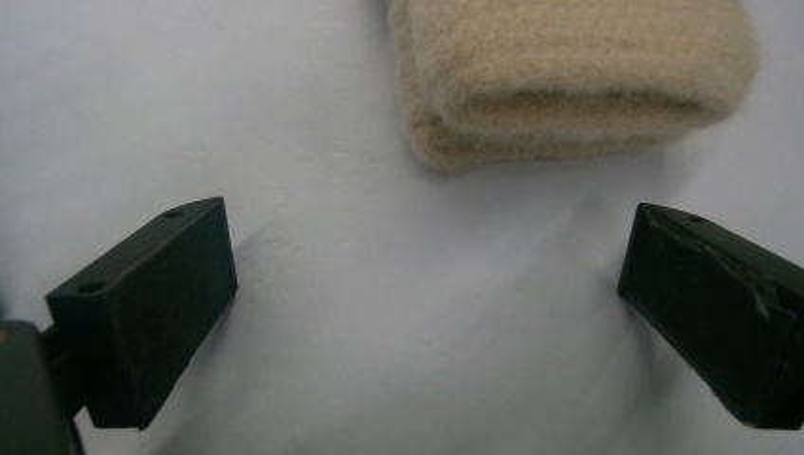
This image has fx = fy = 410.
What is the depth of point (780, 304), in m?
0.056
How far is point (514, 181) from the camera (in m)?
0.112
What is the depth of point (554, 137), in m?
0.098
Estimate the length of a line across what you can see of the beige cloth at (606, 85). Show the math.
Actual size ≈ 7.9 cm
Edge pixels: (399, 85), (749, 85)
Size in pixels = 749 − 399 = 350 px
